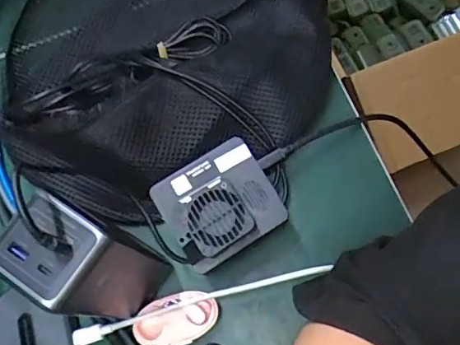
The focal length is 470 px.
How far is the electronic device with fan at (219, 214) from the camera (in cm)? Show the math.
Opposite edges: (171, 233), (265, 175)
Actual size ≈ 7.7 cm
Apparent size = sqrt((265 - 171)^2 + (233 - 175)^2) = 110 px
Distance = focal length * actual size / apparent size = 470 * 7.7 / 110 = 32.9 cm
